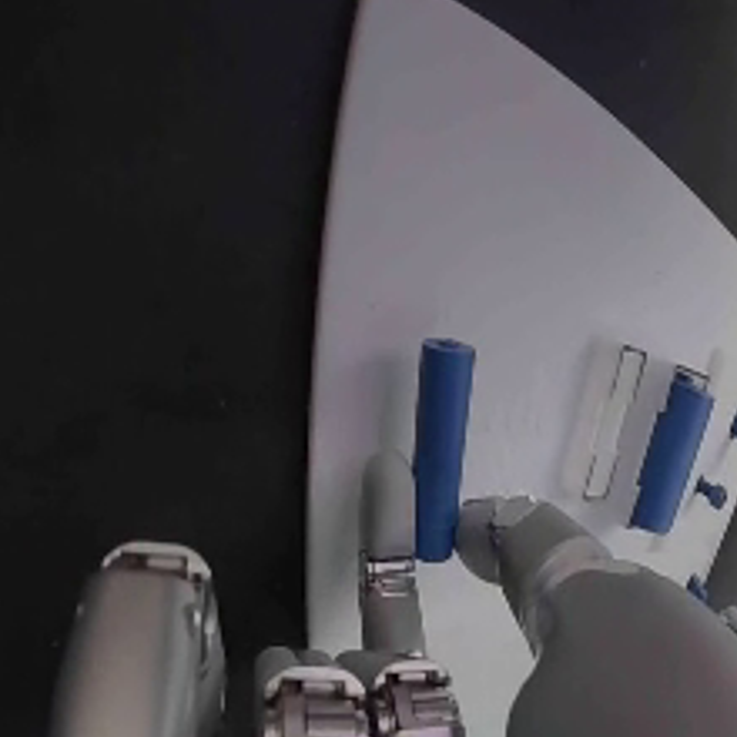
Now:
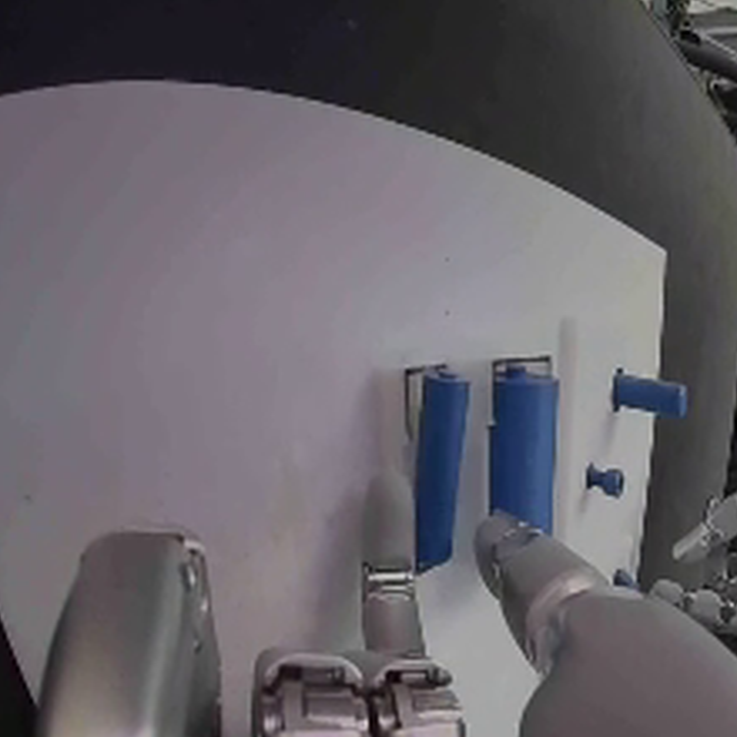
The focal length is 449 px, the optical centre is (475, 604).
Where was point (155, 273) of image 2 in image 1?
[483, 185]
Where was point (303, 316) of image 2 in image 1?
[562, 269]
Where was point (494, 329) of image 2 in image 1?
[671, 337]
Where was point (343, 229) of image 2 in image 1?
[601, 216]
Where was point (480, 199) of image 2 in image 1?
[686, 231]
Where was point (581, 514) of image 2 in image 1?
[684, 512]
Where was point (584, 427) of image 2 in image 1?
[707, 442]
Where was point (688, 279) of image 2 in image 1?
out of view
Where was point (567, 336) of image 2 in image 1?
[715, 363]
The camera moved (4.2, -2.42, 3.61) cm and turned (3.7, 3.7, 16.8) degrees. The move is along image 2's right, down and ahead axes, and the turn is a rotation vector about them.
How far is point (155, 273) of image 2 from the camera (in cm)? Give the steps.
Match in image 1: (483, 185)
Lens distortion: too large to triangulate
Estimated depth ≈ 7.7 cm
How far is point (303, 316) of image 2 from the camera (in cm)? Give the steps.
Match in image 1: (562, 269)
Lens distortion: too large to triangulate
Estimated depth ≈ 11.0 cm
